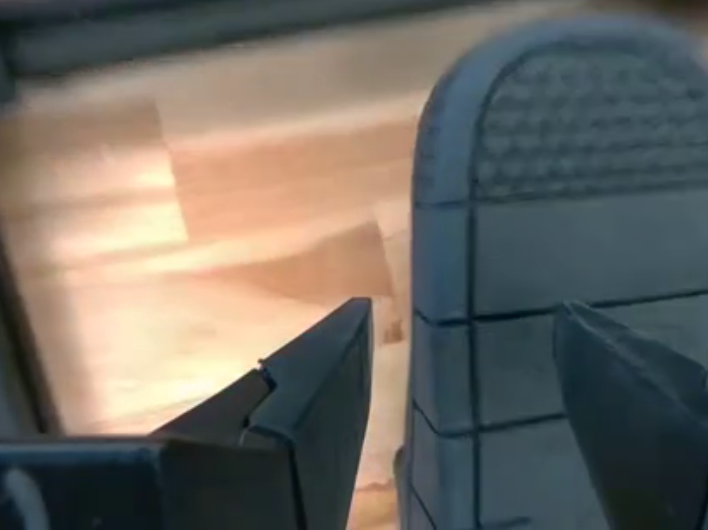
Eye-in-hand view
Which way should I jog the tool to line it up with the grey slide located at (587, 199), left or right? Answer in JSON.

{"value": "right"}

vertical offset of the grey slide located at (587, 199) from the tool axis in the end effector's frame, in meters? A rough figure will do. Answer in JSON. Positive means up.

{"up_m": 0.02}

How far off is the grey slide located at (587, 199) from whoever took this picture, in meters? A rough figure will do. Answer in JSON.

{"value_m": 0.12}

